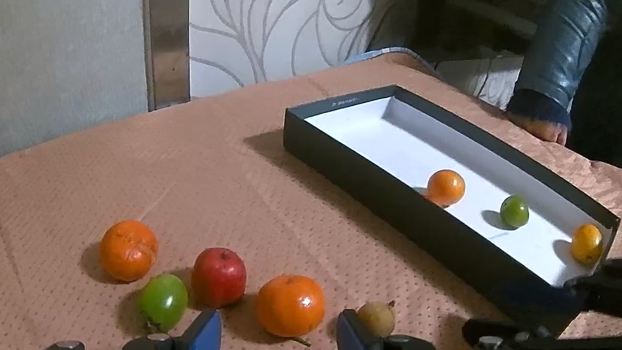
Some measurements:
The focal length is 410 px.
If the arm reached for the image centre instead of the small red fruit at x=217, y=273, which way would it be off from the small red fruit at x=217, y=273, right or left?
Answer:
right
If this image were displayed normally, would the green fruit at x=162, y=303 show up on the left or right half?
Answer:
left
